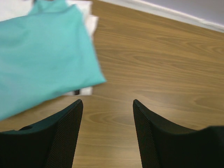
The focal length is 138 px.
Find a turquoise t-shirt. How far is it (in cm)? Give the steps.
Position in the image: (42, 56)
Edges: (22, 16), (52, 98)
Size in the image = sqrt((52 - 22)^2 + (98 - 16)^2) = 87 px
Physical size: about 16.7 cm
Distance = focal length * physical size / size in the image = 138 * 16.7 / 87 = 26.5 cm
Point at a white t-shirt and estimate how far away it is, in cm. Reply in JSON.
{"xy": [91, 26], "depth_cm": 33.4}
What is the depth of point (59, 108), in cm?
32.1
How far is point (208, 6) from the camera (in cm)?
38.3
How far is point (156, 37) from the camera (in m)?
0.391
